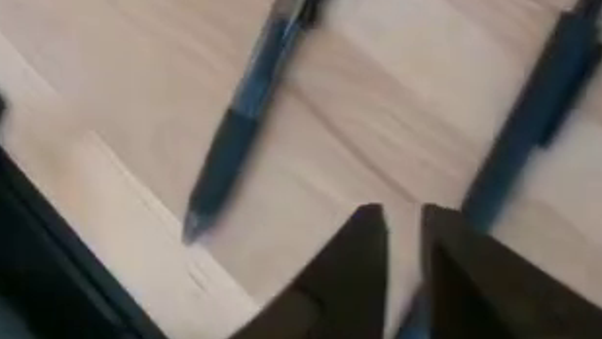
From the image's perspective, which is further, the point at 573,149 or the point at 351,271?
the point at 573,149

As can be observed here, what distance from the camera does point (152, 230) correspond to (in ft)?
0.78

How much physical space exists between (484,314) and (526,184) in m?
0.10

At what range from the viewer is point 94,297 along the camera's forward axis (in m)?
0.26

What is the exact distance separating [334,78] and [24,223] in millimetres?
164

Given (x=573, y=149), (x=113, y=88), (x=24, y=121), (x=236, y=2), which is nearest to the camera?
(x=573, y=149)

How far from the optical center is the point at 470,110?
164mm

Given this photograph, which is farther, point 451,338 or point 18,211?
point 18,211

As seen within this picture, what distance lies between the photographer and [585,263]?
0.16m

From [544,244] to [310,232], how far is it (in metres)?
0.07

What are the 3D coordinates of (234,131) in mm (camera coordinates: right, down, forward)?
(-20, -12, 199)

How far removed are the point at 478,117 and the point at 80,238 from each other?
6.69 inches

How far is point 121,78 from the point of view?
0.23m

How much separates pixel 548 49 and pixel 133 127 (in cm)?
14.8

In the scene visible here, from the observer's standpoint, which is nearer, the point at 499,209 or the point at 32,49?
the point at 499,209

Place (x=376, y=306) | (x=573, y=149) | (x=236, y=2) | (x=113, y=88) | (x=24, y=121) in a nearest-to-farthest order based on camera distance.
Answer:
(x=376, y=306) < (x=573, y=149) < (x=236, y=2) < (x=113, y=88) < (x=24, y=121)

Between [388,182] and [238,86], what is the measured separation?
0.06 metres

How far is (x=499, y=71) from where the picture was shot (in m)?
0.16

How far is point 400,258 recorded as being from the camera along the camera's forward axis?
18.4cm

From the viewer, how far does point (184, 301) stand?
235mm

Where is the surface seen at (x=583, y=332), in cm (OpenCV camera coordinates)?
(2.8, 1.6, 6.3)

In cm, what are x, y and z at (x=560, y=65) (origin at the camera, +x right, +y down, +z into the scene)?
(6.1, -2.5, 14.4)

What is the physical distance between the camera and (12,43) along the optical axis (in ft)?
0.85
